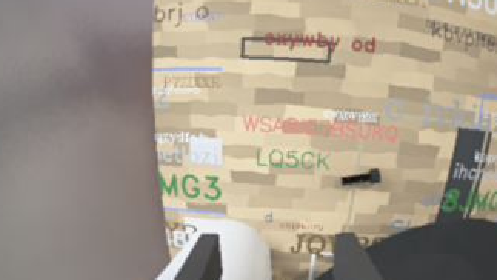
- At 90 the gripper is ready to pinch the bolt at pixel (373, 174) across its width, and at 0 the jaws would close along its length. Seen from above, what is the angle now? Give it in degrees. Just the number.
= 9
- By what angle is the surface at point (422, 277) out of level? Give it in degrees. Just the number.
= 0
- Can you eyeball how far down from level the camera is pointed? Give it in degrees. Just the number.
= 72
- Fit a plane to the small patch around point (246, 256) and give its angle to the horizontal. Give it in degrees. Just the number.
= 83
